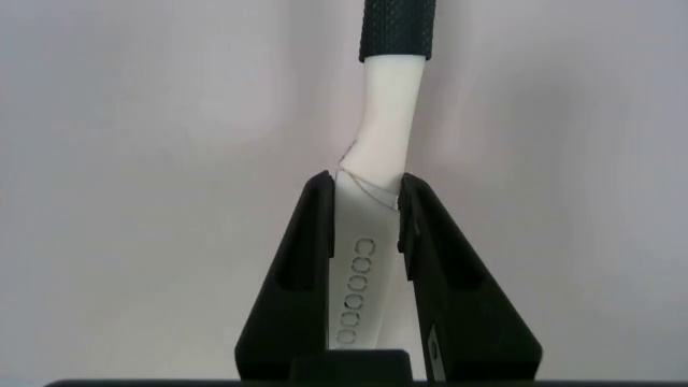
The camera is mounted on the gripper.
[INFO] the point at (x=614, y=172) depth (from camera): 16 cm
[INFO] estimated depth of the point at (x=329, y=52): 16 cm
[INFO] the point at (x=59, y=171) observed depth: 17 cm
